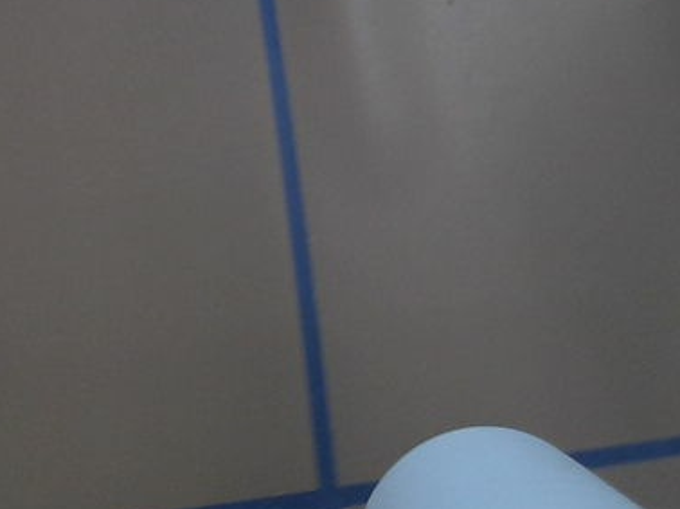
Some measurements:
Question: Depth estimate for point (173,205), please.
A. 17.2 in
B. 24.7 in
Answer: A. 17.2 in

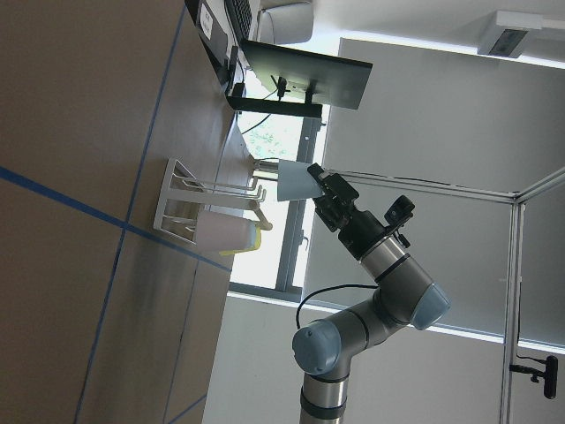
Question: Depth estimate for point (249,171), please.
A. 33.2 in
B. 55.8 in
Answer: B. 55.8 in

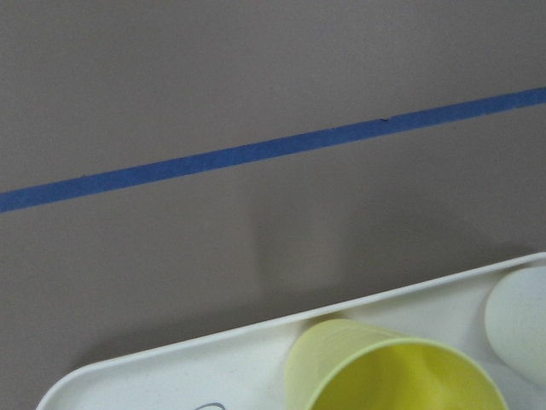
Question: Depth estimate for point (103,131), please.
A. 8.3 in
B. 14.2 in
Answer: A. 8.3 in

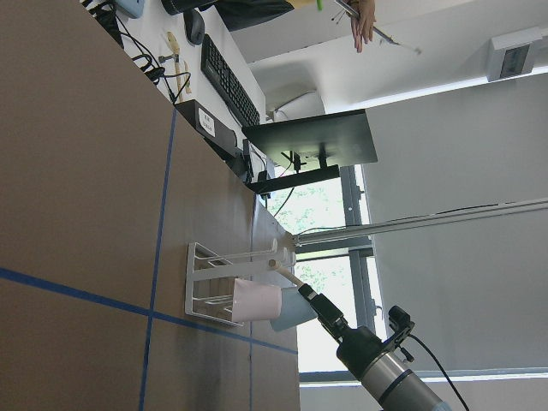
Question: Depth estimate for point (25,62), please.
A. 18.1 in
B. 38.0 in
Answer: A. 18.1 in

